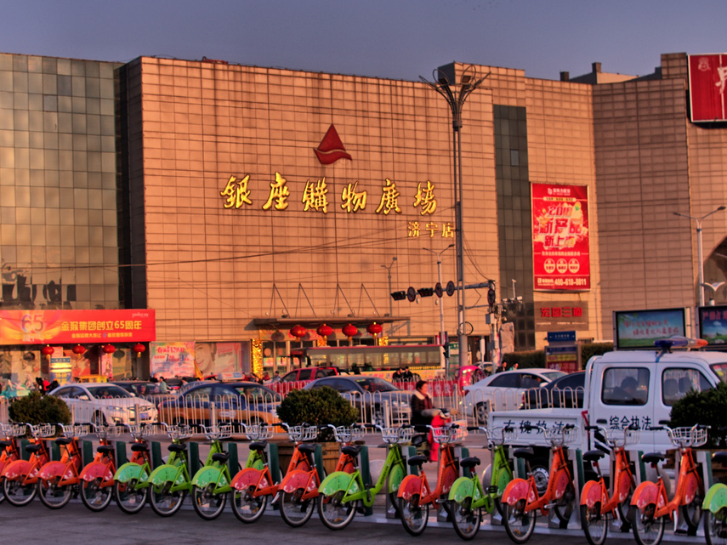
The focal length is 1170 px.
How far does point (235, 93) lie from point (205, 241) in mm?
9850

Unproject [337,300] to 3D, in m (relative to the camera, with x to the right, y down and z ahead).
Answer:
(-1.70, 1.85, 76.89)

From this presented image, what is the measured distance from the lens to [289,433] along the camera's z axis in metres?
14.8

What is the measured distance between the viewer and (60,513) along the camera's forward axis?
16484 millimetres

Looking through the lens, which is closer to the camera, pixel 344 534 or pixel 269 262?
pixel 344 534

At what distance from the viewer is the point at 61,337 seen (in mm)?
65836

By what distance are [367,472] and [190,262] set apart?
58.5 meters

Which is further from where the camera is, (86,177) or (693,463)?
(86,177)

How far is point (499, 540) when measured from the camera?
13012 mm

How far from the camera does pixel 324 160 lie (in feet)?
252

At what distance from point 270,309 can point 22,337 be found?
54.6ft

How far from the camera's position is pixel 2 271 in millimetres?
68190

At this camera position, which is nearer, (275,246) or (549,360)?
(549,360)

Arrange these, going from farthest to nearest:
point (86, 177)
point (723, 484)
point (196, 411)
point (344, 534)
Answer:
point (86, 177) > point (196, 411) > point (344, 534) > point (723, 484)

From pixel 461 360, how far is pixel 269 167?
35542 mm

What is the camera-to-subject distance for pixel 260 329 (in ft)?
243

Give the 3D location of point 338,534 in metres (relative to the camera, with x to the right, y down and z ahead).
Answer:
(-0.30, 3.09, 13.77)

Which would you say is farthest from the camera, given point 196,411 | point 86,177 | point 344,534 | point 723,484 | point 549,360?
point 86,177

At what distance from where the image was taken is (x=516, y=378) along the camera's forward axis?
106 ft

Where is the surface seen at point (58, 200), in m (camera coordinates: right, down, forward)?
(-18.68, -4.42, 70.49)

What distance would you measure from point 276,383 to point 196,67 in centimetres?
3901

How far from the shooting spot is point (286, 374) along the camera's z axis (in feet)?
160

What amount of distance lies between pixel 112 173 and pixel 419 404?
177ft
